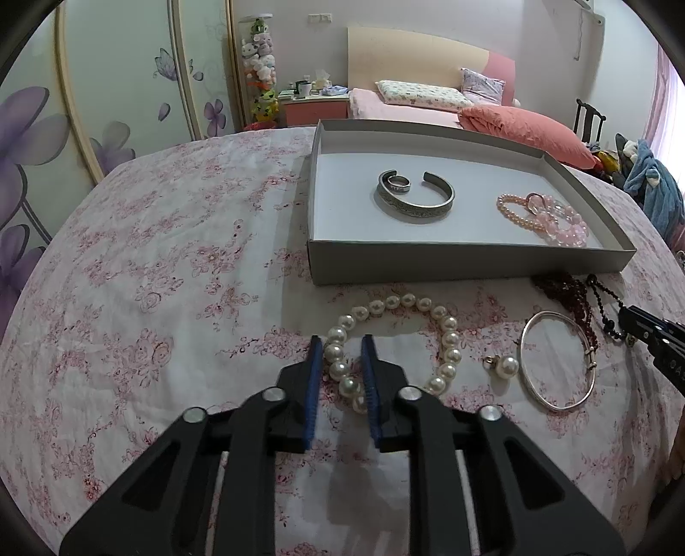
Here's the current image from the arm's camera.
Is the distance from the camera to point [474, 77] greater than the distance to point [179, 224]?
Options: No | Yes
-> Yes
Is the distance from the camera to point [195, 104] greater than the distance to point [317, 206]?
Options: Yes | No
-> Yes
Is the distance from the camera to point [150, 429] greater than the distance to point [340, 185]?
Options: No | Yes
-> No
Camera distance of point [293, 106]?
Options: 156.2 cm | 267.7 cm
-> 156.2 cm
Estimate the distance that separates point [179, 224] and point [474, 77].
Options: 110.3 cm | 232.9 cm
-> 232.9 cm
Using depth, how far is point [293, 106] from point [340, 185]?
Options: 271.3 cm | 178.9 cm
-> 178.9 cm
